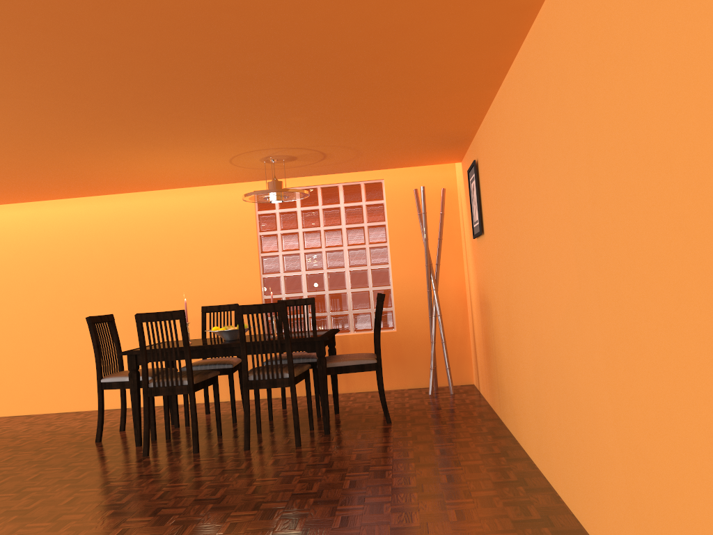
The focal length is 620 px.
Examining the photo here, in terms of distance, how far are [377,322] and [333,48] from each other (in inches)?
77.5

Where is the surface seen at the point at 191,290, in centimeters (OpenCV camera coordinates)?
(-138, 19, 514)

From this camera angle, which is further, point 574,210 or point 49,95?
point 49,95

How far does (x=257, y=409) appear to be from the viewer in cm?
380

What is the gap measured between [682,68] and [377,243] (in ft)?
13.0

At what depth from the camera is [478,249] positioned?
159 inches

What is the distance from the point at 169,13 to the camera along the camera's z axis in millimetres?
1865

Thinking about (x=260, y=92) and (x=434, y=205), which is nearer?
(x=260, y=92)

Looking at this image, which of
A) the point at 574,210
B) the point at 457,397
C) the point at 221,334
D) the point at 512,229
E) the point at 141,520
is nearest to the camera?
the point at 574,210

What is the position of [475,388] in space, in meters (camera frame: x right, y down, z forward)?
(0.92, 0.93, 4.77)

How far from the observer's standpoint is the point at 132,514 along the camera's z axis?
2510mm

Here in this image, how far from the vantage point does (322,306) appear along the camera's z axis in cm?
508

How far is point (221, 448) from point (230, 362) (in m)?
0.83

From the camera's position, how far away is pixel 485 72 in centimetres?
263

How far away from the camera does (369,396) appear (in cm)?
481

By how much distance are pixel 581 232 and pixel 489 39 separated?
890 millimetres

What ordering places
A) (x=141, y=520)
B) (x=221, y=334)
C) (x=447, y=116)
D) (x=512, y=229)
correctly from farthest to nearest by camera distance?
1. (x=221, y=334)
2. (x=447, y=116)
3. (x=512, y=229)
4. (x=141, y=520)

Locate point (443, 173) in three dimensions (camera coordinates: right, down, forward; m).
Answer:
(0.71, -0.77, 5.02)

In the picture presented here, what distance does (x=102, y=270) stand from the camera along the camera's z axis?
5.19m

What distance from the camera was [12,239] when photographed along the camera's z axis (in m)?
5.25

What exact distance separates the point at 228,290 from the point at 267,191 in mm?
1569

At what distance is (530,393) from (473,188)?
1.59 metres

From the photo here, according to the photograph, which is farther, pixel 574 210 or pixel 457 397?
pixel 457 397
